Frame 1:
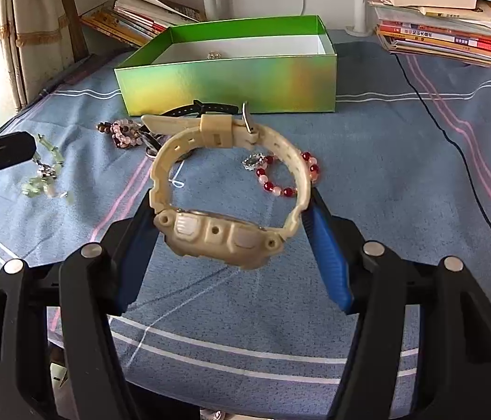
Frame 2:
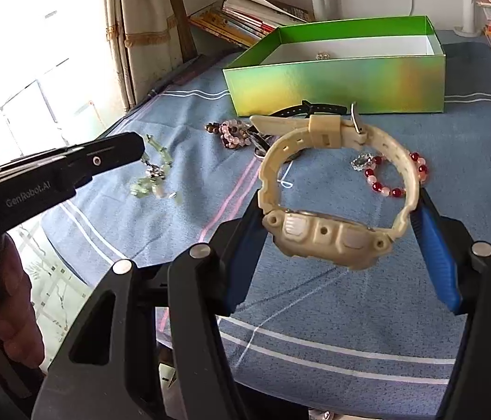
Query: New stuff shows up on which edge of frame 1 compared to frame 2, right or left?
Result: Right
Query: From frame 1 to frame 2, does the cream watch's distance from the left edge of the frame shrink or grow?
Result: Grow
